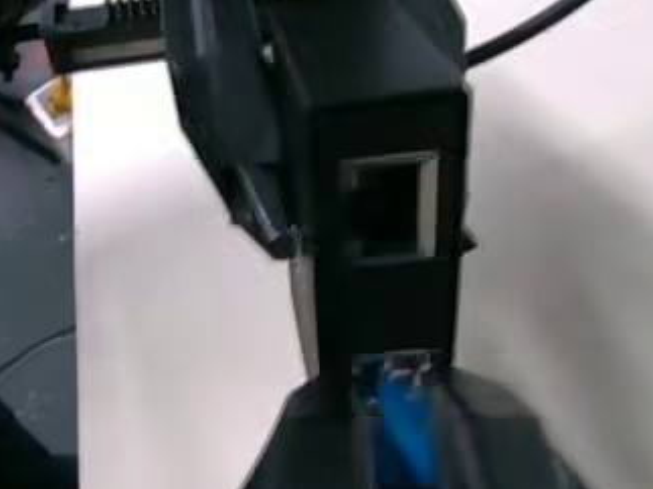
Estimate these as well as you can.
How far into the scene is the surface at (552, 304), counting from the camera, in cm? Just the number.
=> 24.9
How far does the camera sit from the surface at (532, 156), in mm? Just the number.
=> 301
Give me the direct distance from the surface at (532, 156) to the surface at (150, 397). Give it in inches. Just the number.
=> 6.5
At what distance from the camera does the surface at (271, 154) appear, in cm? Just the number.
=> 10.5
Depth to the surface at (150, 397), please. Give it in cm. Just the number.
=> 28.7
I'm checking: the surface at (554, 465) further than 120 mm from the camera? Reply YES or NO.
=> NO
